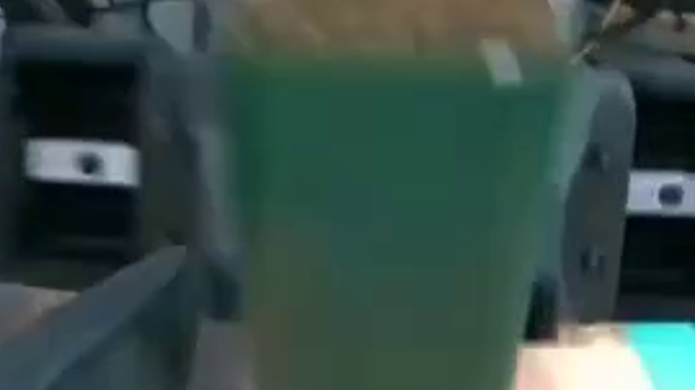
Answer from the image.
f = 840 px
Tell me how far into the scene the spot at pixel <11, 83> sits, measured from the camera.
Around 19.9 cm.
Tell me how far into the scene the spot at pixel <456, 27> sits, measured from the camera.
Around 9.3 cm.
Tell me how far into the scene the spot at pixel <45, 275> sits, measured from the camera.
Around 21.3 cm.
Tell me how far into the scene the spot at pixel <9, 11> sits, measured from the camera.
Around 50.7 cm.
